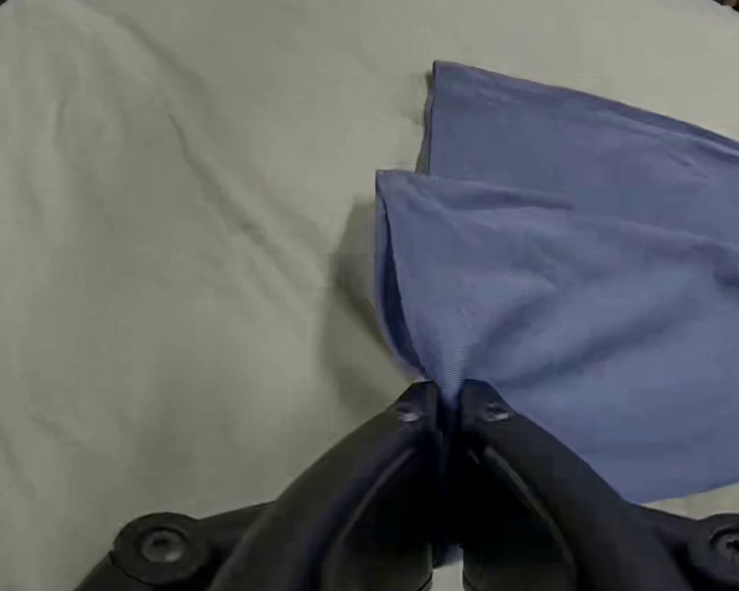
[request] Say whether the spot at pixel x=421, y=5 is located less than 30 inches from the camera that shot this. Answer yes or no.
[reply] Yes
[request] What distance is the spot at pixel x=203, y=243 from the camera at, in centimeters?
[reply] 20.9
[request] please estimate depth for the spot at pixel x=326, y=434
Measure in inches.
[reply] 6.8
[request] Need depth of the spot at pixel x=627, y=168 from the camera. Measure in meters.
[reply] 0.223
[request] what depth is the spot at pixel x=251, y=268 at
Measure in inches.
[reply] 8.1
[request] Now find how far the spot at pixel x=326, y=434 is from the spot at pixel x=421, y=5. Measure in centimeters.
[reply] 41.0
